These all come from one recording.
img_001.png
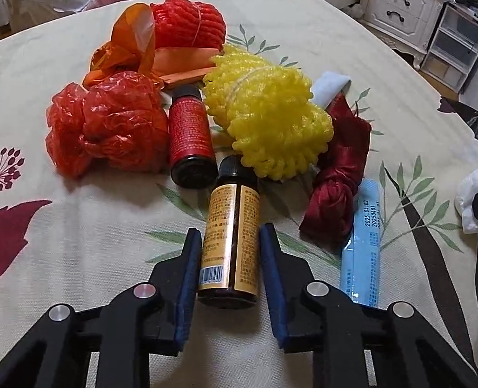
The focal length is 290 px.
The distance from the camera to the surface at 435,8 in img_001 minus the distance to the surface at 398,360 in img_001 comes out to one thousand sixty-three millimetres.
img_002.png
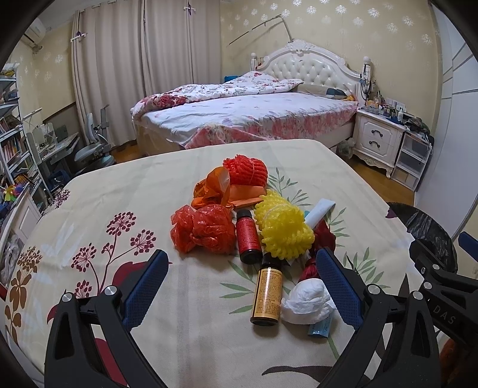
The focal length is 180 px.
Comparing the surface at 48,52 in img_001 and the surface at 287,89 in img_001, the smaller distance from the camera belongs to the surface at 287,89 in img_001.
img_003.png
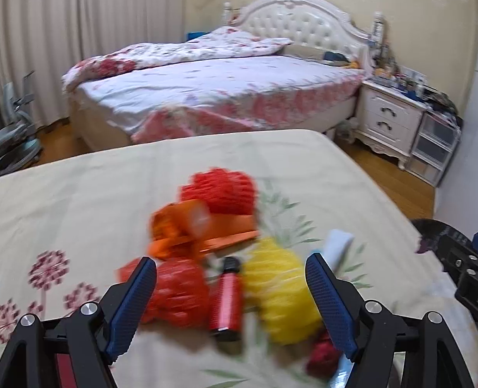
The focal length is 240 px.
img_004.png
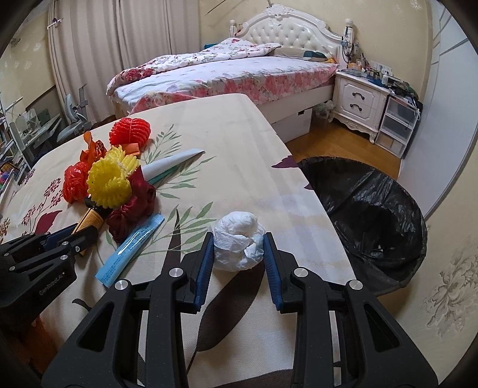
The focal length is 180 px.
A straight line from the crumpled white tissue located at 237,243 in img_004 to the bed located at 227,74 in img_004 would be eight hundred sixty-two millimetres long.
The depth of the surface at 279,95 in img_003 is eight hundred sixty-two millimetres.
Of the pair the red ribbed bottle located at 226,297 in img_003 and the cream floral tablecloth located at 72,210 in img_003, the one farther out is the cream floral tablecloth.
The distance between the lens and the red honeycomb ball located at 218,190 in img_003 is two hundred twenty-seven millimetres.
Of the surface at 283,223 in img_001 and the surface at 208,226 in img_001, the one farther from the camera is the surface at 283,223 in img_001.
